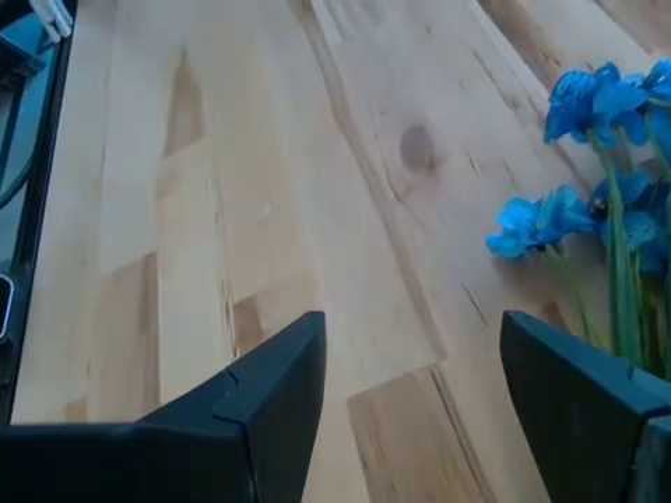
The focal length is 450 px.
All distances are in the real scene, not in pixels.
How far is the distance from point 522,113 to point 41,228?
31.2 centimetres

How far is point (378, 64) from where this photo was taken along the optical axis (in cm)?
25.9

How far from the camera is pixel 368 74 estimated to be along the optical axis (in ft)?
0.848

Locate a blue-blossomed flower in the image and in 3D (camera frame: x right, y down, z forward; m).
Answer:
(661, 182), at (0.106, -0.023, 0.138)

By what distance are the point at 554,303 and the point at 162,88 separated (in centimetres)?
30.8

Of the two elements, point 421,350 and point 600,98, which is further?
point 421,350

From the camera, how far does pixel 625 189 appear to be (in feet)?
0.472

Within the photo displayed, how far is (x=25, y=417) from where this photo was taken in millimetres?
250

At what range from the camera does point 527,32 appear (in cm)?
22.4

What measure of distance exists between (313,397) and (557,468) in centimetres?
4.7

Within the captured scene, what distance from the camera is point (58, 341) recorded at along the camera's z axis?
0.266m

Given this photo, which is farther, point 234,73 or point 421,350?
point 234,73

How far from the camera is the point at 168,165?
0.297 m

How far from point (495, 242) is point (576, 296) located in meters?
0.036

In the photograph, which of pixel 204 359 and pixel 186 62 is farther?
pixel 186 62

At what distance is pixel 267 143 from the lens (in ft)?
0.879

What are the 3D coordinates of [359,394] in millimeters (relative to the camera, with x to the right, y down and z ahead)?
(10, 57, 180)

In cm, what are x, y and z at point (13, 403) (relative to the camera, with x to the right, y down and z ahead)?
(-17.2, 8.2, 25.9)
